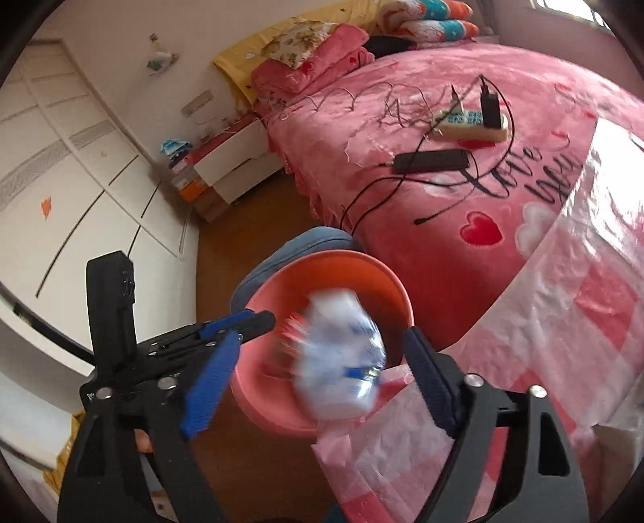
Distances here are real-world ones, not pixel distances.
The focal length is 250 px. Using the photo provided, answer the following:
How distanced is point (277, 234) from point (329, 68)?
3.275 ft

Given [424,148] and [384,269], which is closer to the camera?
[384,269]

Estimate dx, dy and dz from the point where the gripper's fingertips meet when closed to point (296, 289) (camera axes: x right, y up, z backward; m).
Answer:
(-0.040, 0.005, -0.208)

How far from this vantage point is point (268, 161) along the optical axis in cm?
151.6

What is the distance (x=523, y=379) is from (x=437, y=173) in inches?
13.55

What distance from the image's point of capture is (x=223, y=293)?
47.06 inches

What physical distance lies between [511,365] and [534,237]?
20.0cm

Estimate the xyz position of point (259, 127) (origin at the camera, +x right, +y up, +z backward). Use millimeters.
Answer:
(-399, 853, -1311)

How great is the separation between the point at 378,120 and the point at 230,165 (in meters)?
1.151

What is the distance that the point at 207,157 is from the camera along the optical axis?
1304 mm

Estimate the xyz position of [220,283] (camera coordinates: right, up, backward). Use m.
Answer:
(-0.557, -0.090, -1.252)

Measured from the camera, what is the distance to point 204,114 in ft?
4.699

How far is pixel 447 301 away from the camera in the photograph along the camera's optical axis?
10.04 inches

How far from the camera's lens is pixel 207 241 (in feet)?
5.177

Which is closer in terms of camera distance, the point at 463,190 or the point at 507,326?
the point at 507,326

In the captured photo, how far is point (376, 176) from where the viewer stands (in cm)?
41.9

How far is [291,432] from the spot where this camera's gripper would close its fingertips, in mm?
139

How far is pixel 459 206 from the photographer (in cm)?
28.8

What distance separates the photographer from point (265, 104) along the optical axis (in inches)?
51.57

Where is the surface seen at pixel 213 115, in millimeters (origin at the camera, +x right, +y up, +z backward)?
(-823, 1130, -1466)

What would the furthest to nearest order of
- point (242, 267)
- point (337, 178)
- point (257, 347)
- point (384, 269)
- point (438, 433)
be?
point (242, 267), point (337, 178), point (257, 347), point (384, 269), point (438, 433)

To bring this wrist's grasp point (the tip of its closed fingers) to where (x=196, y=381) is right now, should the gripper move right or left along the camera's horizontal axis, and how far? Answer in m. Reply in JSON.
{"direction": "left", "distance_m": 0.045}

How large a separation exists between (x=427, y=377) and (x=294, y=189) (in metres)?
1.486

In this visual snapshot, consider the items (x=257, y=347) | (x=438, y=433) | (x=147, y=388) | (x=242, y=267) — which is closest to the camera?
(x=147, y=388)

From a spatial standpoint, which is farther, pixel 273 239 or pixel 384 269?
pixel 273 239

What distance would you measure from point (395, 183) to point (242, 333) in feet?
1.084

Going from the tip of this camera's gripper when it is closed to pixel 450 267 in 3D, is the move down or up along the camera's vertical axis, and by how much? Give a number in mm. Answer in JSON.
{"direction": "up", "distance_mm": 36}
